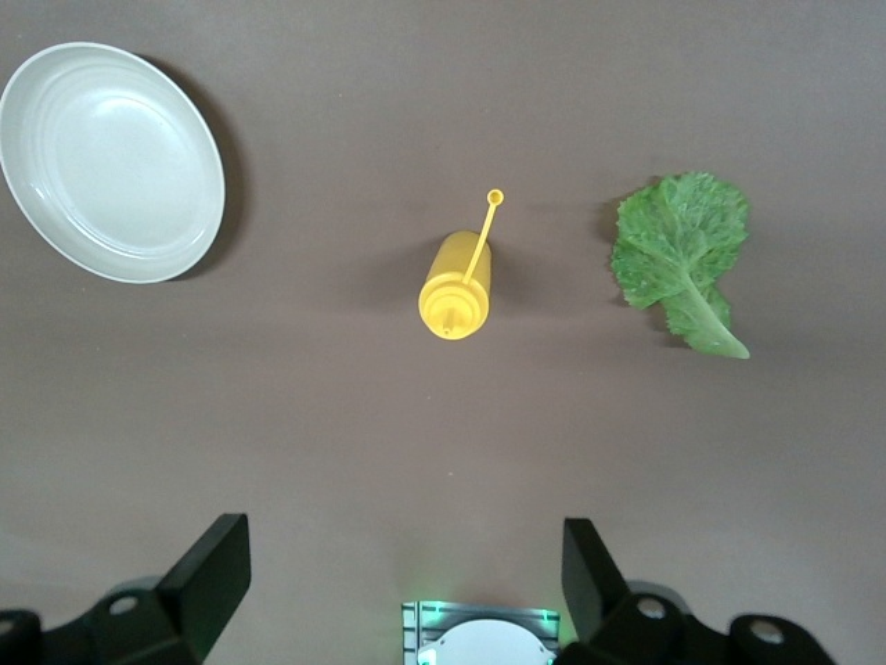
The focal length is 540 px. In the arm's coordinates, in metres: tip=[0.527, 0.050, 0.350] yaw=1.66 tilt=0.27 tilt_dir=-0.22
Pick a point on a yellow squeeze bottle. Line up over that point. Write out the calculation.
Yellow squeeze bottle: at (453, 298)
Spot straight below the gripper: (451, 316)
Gap right in the image ≈ 0.001 m
Gap up in the image ≈ 0.011 m
Image right, in the arm's axes = (cos(yaw), sin(yaw)) = (cos(1.66), sin(1.66)) = (-0.089, 0.996)
Image up, in the arm's axes = (-sin(yaw), cos(yaw)) = (-0.996, -0.089)
Move = gap right * image right + gap up * image up = 0.001 * (-0.089, 0.996) + 0.011 * (-0.996, -0.089) = (-0.011, 0.000) m
Target = tip + move = (0.527, 0.050) + (-0.011, 0.000) = (0.516, 0.050) m
Distance to move = sqrt((-0.011)^2 + 0.000^2) = 0.011 m
Lined up before the move (within 0.02 m)? 0.011 < 0.02, so yes
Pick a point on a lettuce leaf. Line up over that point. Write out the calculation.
Lettuce leaf: at (681, 225)
Spot straight below the gripper: (451, 316)
Gap right in the image ≈ 0.184 m
Gap up in the image ≈ 0.037 m
Image right, in the arm's axes = (cos(yaw), sin(yaw)) = (cos(1.66), sin(1.66)) = (-0.089, 0.996)
Image up, in the arm's axes = (-sin(yaw), cos(yaw)) = (-0.996, -0.089)
Move = gap right * image right + gap up * image up = 0.184 * (-0.089, 0.996) + 0.037 * (-0.996, -0.089) = (-0.053, 0.180) m
Target = tip + move = (0.527, 0.050) + (-0.053, 0.180) = (0.474, 0.230) m
Distance to move = sqrt((-0.053)^2 + 0.180^2) = 0.188 m
Lined up before the move (within 0.02 m)? 0.188 >= 0.02, so no
